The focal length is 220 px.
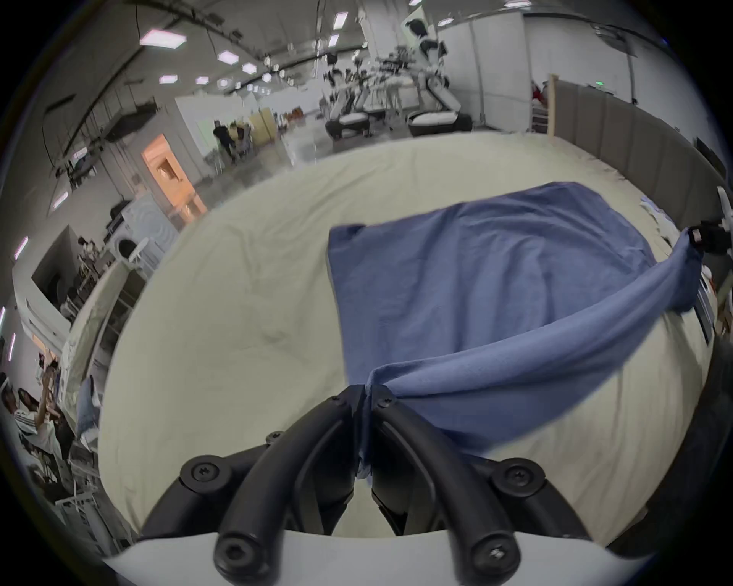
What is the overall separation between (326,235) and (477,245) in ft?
0.82

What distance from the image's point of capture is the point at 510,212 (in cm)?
29.7

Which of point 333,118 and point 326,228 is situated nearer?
point 326,228

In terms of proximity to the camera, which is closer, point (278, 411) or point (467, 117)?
point (278, 411)

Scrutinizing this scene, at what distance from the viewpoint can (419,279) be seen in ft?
0.85

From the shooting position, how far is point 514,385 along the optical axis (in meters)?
0.14

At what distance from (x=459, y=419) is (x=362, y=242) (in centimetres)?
26.0

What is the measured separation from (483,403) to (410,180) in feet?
1.54

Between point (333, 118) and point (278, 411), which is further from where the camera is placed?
point (333, 118)

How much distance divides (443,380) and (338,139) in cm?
389.3

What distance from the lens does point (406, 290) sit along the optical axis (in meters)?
0.25

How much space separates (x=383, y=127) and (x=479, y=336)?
4.12m

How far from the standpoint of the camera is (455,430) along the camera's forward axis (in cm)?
13.4

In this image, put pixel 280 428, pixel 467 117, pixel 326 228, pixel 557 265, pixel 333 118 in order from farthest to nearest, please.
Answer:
pixel 333 118 → pixel 467 117 → pixel 326 228 → pixel 557 265 → pixel 280 428

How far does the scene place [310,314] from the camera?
0.27 meters

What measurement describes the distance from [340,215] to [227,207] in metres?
0.61

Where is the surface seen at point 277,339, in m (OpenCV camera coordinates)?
(-0.112, 0.057, 0.256)

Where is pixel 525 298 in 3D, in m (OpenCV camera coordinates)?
(0.183, 0.005, 0.208)

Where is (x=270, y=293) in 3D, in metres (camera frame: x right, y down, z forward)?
(-0.149, -0.002, 0.314)

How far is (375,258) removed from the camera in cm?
29.6

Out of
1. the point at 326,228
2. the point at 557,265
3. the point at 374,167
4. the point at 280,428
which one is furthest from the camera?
the point at 374,167

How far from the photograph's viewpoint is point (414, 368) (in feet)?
0.53

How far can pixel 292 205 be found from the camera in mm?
507
